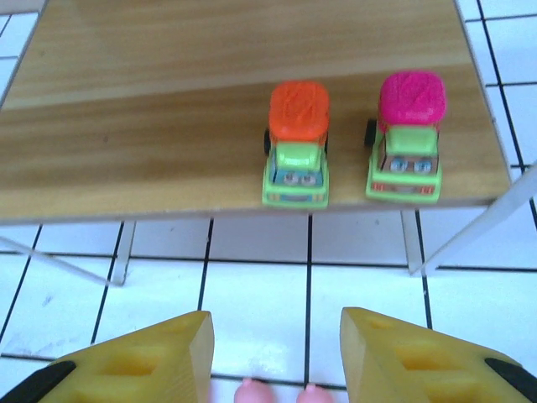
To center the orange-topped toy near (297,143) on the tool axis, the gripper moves 0.010 m right and 0.035 m up.
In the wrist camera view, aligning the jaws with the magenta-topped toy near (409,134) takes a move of 0.053 m right and 0.040 m up.
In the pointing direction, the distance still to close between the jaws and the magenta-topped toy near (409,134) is 0.059 m.
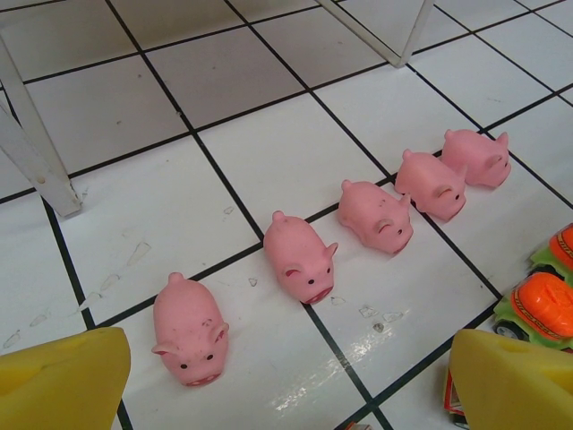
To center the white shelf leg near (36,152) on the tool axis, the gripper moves 0.117 m left and 0.027 m up.
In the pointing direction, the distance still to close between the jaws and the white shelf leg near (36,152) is 0.089 m.
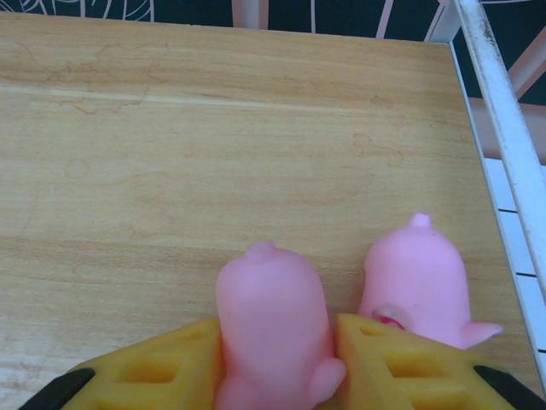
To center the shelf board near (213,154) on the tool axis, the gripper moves 0.027 m left and 0.030 m up.
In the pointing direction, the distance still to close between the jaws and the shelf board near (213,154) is 0.067 m.
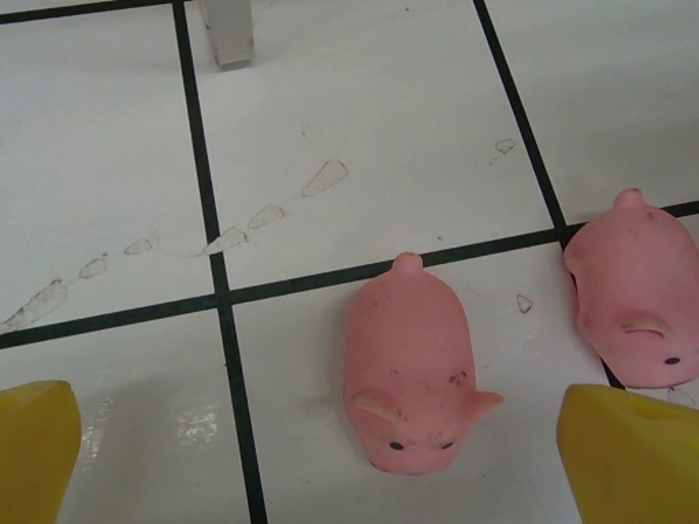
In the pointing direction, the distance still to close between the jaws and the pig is 0.023 m.
